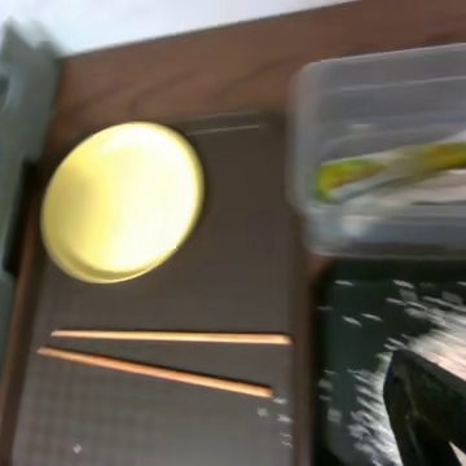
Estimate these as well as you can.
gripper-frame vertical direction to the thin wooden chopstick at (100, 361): down
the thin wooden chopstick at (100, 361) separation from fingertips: 34.7 centimeters
